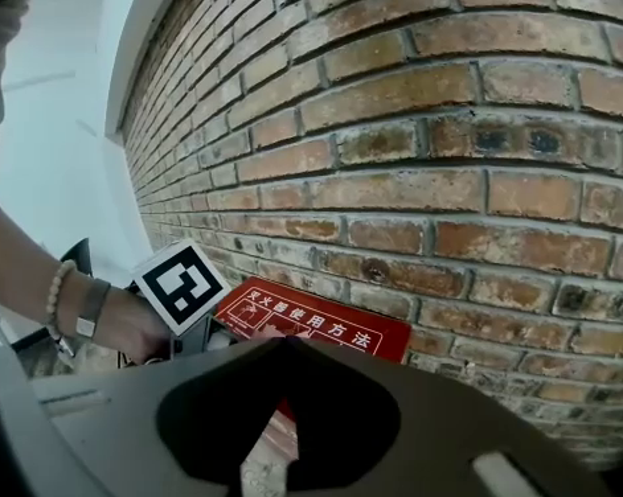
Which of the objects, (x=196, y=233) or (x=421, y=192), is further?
(x=196, y=233)

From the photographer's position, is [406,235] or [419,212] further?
[406,235]

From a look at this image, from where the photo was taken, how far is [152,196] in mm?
894

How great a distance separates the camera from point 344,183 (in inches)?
11.08

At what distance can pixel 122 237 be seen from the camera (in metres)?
1.202

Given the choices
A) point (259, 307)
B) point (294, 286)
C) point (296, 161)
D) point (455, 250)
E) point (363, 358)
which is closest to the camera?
point (363, 358)

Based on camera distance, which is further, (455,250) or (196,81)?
(196,81)

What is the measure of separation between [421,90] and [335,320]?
331 millimetres

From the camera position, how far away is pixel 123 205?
1.186m

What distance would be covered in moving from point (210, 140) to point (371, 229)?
0.432 m

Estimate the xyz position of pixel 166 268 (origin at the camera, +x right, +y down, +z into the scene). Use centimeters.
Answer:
(-12.2, 1.8, 14.2)

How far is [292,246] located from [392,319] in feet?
0.730

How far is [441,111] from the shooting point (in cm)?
17.8

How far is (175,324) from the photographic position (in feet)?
0.437

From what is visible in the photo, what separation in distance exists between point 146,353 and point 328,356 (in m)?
0.171

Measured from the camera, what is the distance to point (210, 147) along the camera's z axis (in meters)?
0.430

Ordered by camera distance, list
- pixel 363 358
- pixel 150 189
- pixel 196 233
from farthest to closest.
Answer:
pixel 150 189 → pixel 196 233 → pixel 363 358

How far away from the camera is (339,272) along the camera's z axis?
348 mm

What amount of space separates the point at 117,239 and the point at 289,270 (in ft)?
5.490

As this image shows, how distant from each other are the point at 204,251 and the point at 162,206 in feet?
1.462

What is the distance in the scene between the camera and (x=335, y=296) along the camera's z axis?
0.375 metres

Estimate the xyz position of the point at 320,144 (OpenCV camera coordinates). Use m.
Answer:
(0.016, -0.154, 0.277)

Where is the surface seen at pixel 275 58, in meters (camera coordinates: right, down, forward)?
(-0.050, -0.313, 0.250)
